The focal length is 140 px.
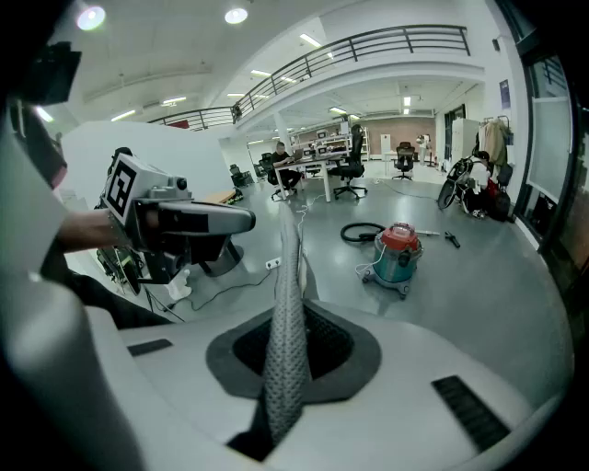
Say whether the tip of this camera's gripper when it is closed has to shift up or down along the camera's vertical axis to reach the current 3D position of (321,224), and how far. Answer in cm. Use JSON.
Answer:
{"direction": "up", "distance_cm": 16.7}

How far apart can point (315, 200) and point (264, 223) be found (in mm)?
1102

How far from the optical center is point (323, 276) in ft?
3.779

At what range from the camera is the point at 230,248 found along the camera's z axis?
1.564m

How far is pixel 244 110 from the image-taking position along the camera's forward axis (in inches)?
181.68

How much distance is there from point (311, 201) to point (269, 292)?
1999 mm

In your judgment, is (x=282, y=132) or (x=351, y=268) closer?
(x=351, y=268)

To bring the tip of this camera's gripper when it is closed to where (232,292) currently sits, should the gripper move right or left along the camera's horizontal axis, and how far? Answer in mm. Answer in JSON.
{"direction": "left", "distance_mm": 585}

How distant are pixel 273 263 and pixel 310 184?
3.053 m

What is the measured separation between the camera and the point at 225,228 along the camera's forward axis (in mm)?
141

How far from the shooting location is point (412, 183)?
2515 millimetres

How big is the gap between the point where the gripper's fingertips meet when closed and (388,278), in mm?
1019

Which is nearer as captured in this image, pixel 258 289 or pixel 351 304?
pixel 351 304

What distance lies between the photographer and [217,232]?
13.9 cm

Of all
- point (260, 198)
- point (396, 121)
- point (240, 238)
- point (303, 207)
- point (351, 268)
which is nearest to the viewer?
point (351, 268)

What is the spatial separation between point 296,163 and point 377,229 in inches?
71.61

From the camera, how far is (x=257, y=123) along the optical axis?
14.754 feet

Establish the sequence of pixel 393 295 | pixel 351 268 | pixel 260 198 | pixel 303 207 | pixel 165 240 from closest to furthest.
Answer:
1. pixel 165 240
2. pixel 393 295
3. pixel 351 268
4. pixel 303 207
5. pixel 260 198

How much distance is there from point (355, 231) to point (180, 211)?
1.667 meters

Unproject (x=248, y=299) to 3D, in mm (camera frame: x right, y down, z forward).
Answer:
(-408, 579, 1099)

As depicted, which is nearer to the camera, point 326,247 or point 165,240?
point 165,240

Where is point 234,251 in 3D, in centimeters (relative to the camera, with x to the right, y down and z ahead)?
(-73.6, 23.2, 158.8)

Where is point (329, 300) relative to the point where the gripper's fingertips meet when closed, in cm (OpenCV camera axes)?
(26.1, 45.0, 84.8)

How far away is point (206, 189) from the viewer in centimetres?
317.9

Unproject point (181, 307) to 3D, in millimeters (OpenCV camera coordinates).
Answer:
(-1176, 782, 1100)

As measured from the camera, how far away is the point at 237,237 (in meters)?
2.086

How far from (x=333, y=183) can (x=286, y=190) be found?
124.3 centimetres
